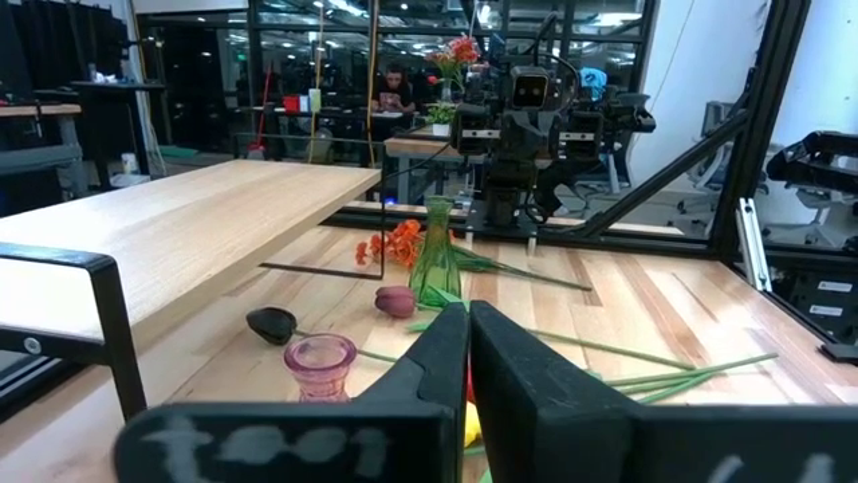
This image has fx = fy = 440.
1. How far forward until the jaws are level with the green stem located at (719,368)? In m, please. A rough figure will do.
0.26 m
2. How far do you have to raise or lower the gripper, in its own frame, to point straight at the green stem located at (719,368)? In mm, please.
204 mm down
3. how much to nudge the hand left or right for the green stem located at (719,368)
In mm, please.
274 mm to the right
